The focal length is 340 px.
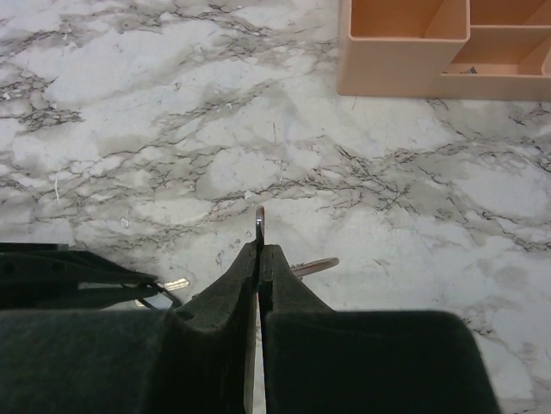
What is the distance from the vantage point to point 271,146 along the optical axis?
32.4 centimetres

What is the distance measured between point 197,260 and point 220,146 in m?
0.111

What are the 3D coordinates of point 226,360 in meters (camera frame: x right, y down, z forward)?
(-0.008, 0.023, 0.051)

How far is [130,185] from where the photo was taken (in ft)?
1.081

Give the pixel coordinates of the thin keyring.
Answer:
(260, 218)

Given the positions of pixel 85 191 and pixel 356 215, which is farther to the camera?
pixel 85 191

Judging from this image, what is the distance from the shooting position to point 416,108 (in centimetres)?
31.9

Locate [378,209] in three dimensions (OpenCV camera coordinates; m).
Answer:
(0.092, 0.001, 0.309)

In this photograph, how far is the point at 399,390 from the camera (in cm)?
2.9

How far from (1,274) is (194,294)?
0.144 m

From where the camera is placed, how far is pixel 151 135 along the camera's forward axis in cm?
33.4

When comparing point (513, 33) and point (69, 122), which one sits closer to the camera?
point (513, 33)

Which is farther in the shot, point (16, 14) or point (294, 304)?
point (16, 14)

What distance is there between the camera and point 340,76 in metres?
0.296

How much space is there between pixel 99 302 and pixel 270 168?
185mm

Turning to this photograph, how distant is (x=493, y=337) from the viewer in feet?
0.947

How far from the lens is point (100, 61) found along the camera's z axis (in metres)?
0.349

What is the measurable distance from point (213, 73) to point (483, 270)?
31.2 cm
